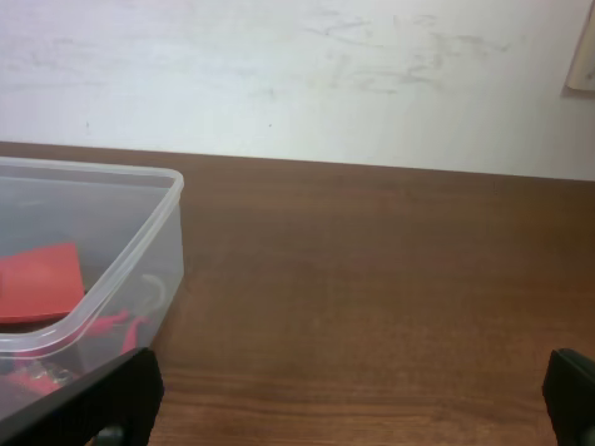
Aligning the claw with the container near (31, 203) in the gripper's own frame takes 11 inches left and 2 inches down.
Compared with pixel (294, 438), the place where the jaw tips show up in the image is higher.
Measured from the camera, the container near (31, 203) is 13 inches away.
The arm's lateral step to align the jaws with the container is 11 inches left.
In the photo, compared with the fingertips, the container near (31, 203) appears higher.
